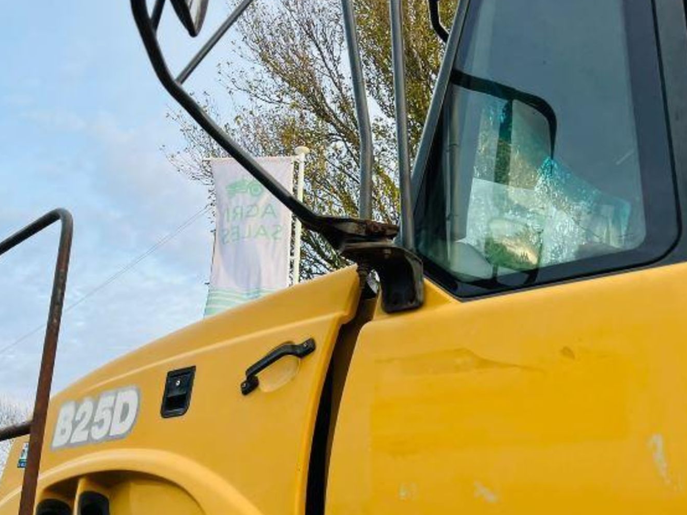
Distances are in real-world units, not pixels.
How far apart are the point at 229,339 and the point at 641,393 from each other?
3.88 feet

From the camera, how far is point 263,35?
1083 centimetres

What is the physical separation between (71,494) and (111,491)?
22cm

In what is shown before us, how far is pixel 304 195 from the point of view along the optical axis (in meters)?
10.4

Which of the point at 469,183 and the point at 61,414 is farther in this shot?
the point at 61,414

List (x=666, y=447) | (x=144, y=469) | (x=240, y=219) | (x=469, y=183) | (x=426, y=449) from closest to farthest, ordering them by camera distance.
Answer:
1. (x=666, y=447)
2. (x=426, y=449)
3. (x=469, y=183)
4. (x=144, y=469)
5. (x=240, y=219)

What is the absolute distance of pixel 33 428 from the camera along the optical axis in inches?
74.4

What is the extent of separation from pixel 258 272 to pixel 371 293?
6559 millimetres

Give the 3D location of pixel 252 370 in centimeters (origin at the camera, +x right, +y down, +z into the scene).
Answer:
(-22, 28, 198)

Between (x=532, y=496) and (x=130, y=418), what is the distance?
139cm

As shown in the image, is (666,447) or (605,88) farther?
(605,88)

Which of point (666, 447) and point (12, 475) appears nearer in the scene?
point (666, 447)

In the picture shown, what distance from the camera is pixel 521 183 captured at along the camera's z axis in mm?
1680

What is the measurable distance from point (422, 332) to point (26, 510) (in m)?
0.99

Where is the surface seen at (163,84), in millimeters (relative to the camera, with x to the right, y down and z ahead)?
(-336, -322, 1521)

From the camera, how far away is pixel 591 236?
5.03ft

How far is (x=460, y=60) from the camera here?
1845 mm

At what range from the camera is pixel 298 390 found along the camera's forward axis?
6.10ft

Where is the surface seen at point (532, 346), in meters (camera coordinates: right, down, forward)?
(0.32, 0.15, 1.41)

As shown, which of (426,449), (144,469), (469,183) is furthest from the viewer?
(144,469)

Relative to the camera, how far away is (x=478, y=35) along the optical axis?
1838mm

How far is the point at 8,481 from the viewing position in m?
2.99

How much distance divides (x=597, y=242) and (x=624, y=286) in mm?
170
